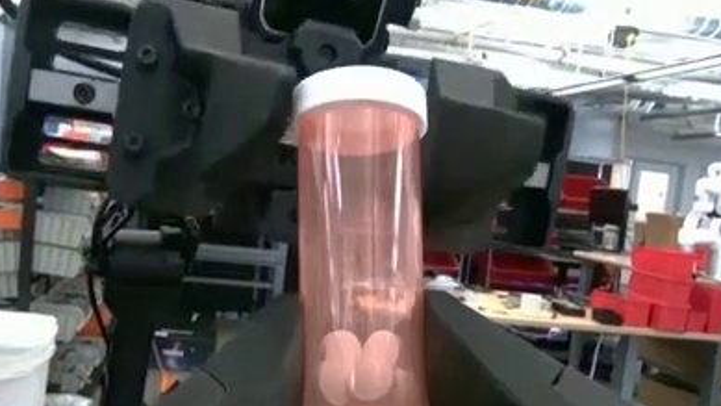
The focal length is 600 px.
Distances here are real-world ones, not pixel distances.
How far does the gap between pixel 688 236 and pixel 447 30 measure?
261.4 cm

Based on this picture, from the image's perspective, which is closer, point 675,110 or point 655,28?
point 655,28

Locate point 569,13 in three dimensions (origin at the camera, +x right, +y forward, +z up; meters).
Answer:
(1.618, 4.881, 1.478)

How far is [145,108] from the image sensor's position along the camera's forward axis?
167 millimetres

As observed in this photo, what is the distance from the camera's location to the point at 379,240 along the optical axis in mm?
100

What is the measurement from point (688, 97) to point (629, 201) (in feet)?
4.684

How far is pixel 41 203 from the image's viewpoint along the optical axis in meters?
2.441

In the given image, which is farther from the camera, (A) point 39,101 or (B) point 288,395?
(A) point 39,101

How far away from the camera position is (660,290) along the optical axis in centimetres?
288.7

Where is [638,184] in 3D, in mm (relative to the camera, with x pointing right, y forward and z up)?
(2341, 5345, 155)

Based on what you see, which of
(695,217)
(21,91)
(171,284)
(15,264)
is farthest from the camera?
(695,217)

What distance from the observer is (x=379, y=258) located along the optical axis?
0.099 m

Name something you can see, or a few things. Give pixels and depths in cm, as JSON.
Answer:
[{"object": "pink medicine bottle", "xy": [360, 228], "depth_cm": 10.0}]

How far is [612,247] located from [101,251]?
4441 mm

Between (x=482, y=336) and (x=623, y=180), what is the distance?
18.375 ft

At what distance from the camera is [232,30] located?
170 millimetres

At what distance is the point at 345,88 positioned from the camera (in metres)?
0.104

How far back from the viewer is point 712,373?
3143 millimetres
